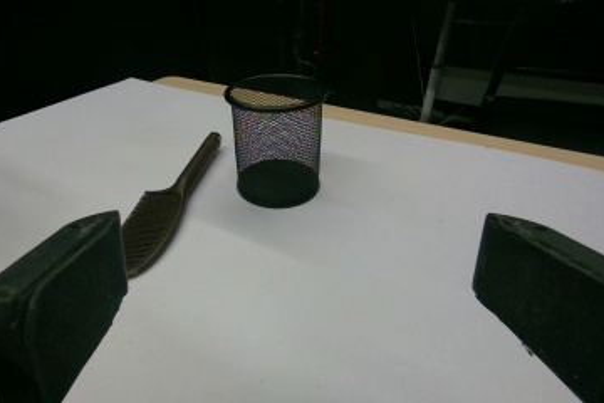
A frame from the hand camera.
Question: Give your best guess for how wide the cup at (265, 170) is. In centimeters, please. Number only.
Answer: 7

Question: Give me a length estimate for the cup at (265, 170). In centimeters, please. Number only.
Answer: 13

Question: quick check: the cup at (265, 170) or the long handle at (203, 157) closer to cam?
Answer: cup

